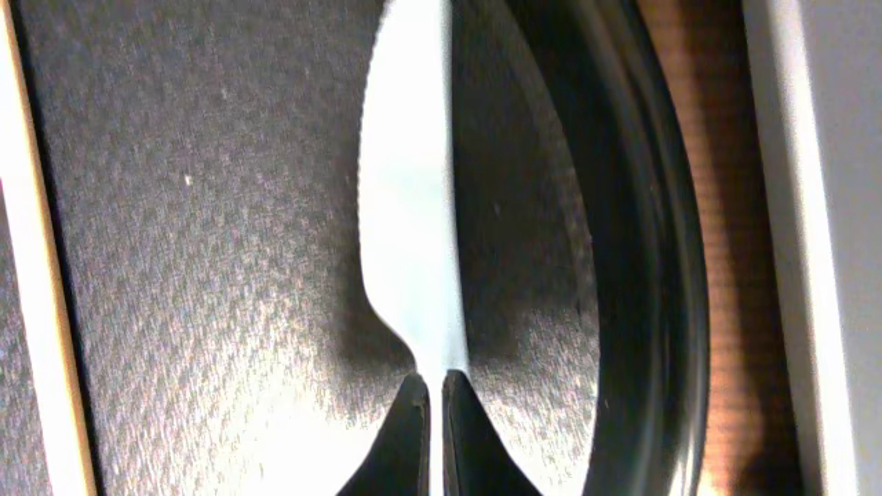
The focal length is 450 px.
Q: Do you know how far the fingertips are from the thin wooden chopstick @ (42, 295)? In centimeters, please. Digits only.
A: 10
